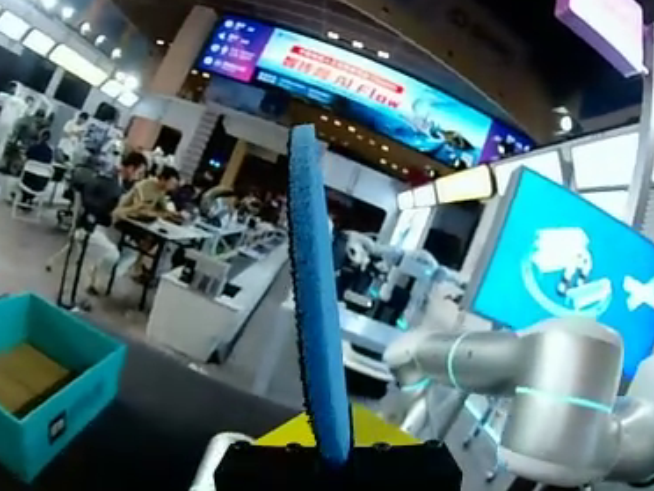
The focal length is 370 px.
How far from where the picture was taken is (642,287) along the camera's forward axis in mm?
1284

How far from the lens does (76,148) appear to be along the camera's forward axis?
4.377 m

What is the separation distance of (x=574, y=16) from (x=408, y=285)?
254.6cm

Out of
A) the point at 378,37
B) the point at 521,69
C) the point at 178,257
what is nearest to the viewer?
the point at 178,257

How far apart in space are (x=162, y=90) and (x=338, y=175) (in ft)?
12.996

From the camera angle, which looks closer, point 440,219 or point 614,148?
point 614,148

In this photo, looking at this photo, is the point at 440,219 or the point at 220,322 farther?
the point at 440,219

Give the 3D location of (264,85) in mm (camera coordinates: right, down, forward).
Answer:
(-1242, -3161, 6804)

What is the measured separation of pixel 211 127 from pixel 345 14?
326.6 cm

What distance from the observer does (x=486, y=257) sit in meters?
1.419

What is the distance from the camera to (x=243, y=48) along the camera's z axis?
6.652 m

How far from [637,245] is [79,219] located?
3624mm

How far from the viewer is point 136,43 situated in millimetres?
6427

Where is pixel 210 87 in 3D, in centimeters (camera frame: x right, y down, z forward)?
(-238.8, -323.5, 684.5)

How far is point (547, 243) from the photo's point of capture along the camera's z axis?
53.92 inches

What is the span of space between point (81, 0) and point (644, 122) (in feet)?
26.841

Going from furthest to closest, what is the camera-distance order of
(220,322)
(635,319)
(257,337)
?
1. (257,337)
2. (220,322)
3. (635,319)

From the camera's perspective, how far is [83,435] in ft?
1.747

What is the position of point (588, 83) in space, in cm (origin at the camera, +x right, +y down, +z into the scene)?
(394.0, -254.4, 425.9)

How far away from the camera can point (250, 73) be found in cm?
670.7

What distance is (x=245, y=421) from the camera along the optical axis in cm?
86.3

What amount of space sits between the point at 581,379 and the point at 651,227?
8.314ft

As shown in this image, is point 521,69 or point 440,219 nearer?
point 521,69
